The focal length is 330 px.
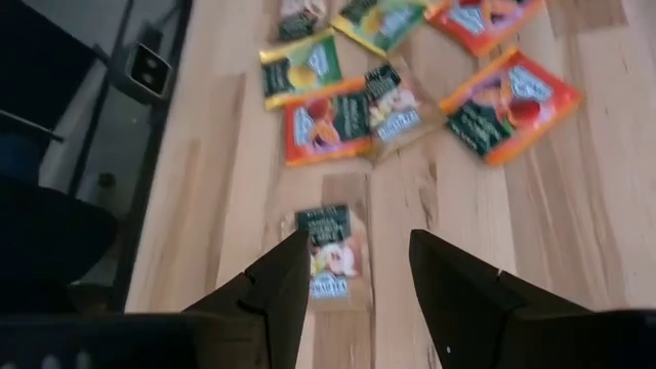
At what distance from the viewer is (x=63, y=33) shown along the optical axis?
186.4 centimetres

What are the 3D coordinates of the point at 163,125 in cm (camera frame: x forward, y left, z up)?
(35.2, 18.2, 6.4)

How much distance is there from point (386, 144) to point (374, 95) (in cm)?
4.6

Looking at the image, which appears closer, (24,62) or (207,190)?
(207,190)

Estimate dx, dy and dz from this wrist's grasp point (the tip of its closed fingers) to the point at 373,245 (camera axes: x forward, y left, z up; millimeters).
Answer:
(128, -17, -24)

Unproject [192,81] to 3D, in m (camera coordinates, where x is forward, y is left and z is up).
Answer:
(0.361, 0.155, 0.113)

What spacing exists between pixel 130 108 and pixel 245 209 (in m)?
1.910

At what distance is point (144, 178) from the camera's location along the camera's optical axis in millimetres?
338

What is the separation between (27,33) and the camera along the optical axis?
66.93 inches

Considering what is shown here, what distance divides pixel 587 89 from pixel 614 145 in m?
0.042

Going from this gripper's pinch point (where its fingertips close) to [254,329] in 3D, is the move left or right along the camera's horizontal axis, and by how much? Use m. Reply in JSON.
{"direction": "left", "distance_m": 0.023}

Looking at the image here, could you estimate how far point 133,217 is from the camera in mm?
325

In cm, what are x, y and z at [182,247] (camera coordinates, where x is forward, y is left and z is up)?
(29.5, 13.4, -5.5)

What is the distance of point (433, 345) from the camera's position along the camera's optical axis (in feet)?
0.672

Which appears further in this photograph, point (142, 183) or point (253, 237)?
point (142, 183)

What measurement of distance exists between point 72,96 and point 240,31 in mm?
2217

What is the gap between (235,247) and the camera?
0.276 m

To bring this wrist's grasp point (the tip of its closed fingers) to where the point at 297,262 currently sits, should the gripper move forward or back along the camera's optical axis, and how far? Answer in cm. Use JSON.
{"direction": "back", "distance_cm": 2.6}

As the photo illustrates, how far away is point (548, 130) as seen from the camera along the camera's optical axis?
8.72 inches

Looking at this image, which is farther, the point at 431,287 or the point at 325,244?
the point at 325,244

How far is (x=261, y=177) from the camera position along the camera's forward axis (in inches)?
11.37

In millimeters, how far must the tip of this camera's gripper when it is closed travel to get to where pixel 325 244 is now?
141

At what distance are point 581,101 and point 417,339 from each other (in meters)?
0.190

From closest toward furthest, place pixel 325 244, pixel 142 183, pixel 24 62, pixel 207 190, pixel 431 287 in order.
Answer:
pixel 431 287
pixel 325 244
pixel 207 190
pixel 142 183
pixel 24 62

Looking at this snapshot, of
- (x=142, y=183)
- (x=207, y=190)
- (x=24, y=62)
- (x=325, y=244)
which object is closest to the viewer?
(x=325, y=244)

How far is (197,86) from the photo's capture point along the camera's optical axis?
0.355 metres

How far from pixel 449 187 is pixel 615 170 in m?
0.097
